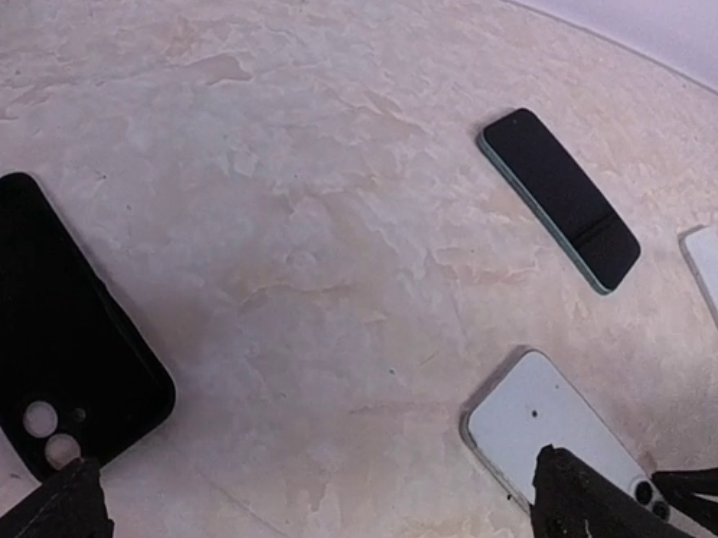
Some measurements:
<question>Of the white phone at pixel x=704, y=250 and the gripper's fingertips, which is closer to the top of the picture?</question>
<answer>The white phone at pixel x=704, y=250 is closer to the top edge than the gripper's fingertips.</answer>
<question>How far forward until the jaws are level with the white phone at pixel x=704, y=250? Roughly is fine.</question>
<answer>Around 25 cm to go.</answer>
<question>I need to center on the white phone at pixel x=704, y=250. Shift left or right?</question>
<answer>I'd say right.</answer>
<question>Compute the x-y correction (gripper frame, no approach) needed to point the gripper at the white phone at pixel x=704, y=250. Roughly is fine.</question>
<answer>It's 35 cm right and 8 cm down in the gripper's frame.</answer>
